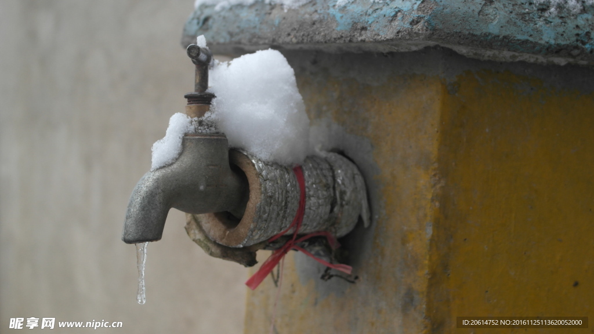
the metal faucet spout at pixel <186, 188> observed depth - 0.559 m
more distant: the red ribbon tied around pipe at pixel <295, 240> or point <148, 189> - the red ribbon tied around pipe at pixel <295, 240>
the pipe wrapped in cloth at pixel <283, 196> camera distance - 0.593 m
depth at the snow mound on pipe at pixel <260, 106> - 0.617 m
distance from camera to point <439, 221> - 0.613 m
